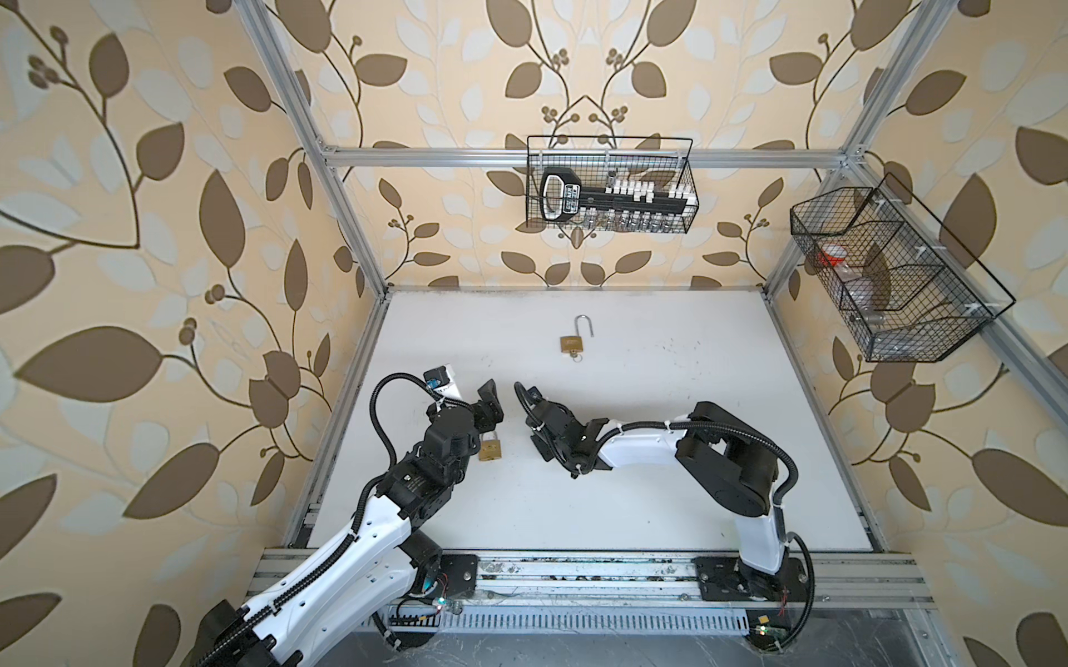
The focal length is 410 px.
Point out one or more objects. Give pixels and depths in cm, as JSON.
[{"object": "large brass padlock", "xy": [569, 342], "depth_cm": 108.4}]
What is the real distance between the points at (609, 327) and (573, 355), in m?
0.137
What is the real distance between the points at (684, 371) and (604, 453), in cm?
47.9
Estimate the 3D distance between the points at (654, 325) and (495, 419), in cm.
58.0
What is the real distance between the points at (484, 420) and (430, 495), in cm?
16.6
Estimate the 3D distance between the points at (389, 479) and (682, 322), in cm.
85.1
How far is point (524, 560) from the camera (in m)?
0.781
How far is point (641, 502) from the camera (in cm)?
83.8
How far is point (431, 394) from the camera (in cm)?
64.9
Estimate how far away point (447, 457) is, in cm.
58.4
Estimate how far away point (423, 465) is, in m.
0.602
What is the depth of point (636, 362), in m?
1.058
